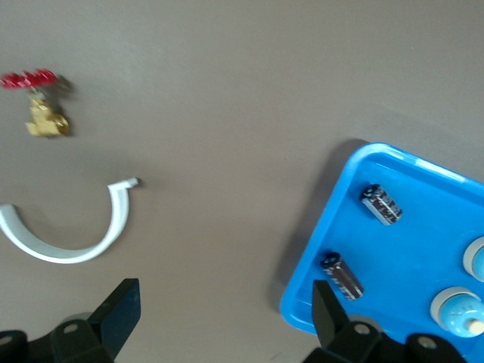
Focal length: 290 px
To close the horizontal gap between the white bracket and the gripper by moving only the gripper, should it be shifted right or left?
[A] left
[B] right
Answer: [A] left
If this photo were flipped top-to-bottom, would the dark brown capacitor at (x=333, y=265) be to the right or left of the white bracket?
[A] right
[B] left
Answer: [A] right
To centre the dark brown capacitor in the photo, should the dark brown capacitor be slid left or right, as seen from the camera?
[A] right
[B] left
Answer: [B] left
